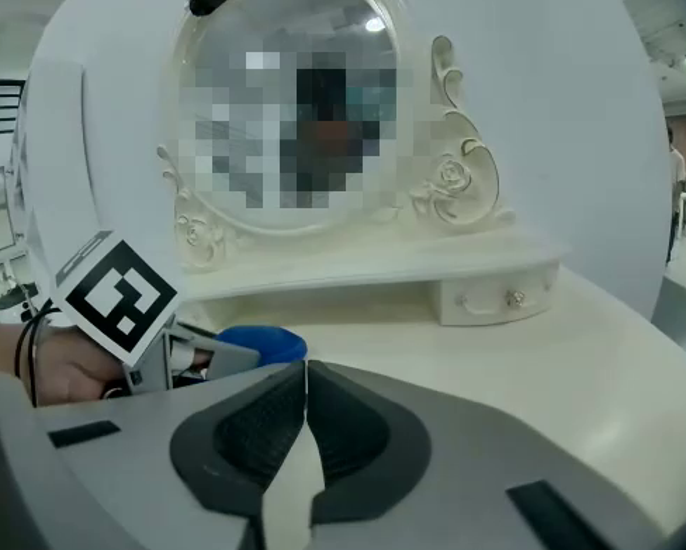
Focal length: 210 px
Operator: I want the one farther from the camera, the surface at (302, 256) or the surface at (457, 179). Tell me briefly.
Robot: The surface at (302, 256), by depth.
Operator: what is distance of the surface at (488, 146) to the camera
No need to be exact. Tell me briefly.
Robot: About 27 cm.
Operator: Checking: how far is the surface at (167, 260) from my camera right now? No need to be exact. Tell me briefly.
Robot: 49 cm, roughly.
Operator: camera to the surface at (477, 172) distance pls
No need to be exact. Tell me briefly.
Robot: Close to 28 cm.
